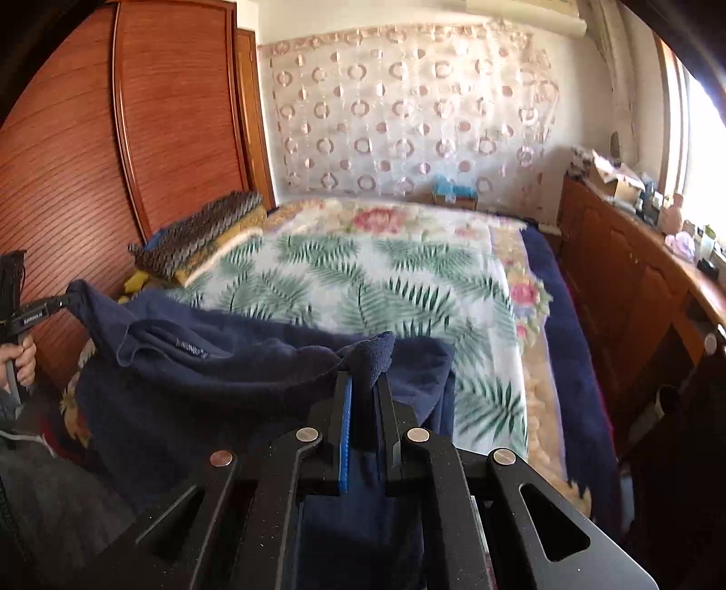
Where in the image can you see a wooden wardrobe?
(136, 135)

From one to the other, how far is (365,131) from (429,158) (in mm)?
535

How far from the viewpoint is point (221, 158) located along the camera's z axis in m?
1.151

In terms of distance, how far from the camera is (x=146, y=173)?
2.530 ft

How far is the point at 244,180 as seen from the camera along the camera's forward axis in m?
1.361

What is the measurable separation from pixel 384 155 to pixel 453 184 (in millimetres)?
575

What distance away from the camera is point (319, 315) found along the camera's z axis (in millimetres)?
364

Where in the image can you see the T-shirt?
[218,363]

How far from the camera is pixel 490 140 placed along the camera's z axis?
161.2 centimetres

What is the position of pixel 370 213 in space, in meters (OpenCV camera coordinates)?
(0.043, -0.495, 1.394)

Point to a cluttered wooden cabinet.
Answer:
[635,272]

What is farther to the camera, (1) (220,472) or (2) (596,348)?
(2) (596,348)

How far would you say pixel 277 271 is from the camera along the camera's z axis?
1.517ft

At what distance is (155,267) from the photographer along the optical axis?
17.00 inches

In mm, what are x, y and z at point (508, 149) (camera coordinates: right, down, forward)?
(1062, -1162, 1603)

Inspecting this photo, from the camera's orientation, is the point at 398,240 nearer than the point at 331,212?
Yes

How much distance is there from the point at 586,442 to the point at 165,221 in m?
1.517

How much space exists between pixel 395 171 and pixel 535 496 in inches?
89.56

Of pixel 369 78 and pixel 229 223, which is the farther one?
pixel 369 78

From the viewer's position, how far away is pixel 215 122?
102.4 cm
